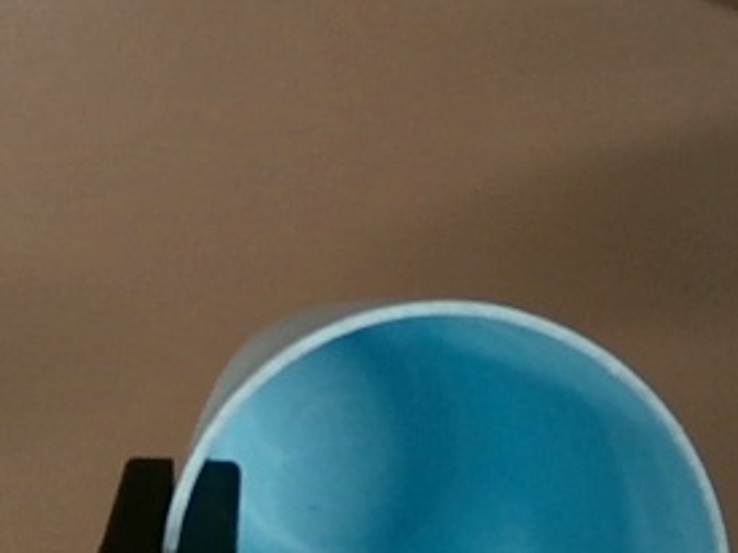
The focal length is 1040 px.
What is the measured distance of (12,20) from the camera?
1.262 ft

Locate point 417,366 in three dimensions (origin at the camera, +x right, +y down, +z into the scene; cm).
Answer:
(0.9, 1.8, 21.8)

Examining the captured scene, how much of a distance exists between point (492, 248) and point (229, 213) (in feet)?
0.341

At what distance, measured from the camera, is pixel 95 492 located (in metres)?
0.436

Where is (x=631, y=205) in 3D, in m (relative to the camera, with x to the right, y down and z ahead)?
(0.100, -0.029, 0.416)

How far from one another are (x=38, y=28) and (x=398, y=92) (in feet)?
0.466

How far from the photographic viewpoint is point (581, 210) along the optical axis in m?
0.416

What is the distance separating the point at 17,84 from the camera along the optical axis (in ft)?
1.283

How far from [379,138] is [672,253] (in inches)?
4.82

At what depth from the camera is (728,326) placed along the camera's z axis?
1.412ft

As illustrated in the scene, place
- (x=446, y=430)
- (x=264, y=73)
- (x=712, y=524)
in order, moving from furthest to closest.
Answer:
(x=264, y=73) > (x=446, y=430) > (x=712, y=524)

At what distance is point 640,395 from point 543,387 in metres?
0.031

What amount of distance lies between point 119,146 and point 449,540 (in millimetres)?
238

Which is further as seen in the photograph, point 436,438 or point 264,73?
point 264,73

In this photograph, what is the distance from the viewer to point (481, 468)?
213 millimetres

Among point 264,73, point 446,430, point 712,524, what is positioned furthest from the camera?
point 264,73

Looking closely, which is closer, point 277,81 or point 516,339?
point 516,339

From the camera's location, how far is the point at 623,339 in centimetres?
43.0

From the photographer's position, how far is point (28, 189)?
40.2 cm

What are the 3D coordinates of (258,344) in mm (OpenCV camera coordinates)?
(-19, 12, 183)

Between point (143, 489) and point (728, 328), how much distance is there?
329 mm

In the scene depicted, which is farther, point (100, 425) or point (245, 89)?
point (100, 425)

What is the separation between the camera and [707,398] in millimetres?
438
